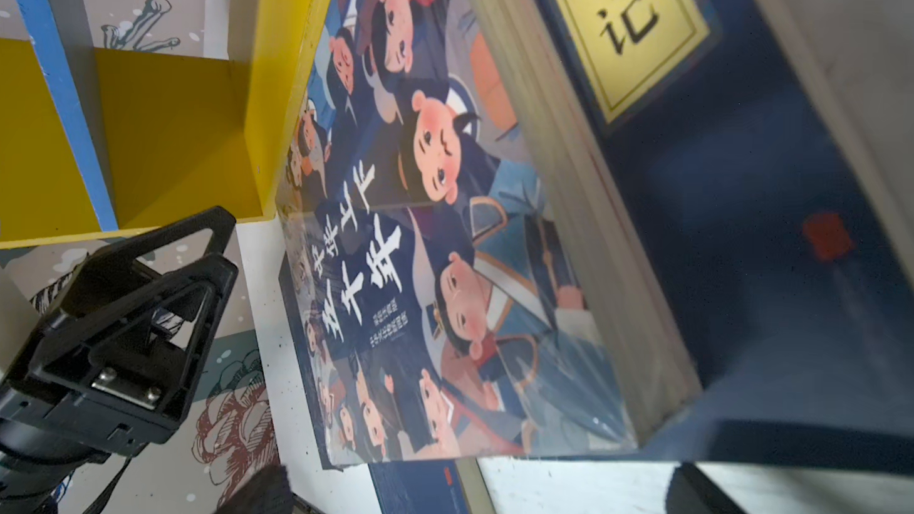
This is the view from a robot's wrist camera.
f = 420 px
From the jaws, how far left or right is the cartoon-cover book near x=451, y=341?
0.8 cm to the left

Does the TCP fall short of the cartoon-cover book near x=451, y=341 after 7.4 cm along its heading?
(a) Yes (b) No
b

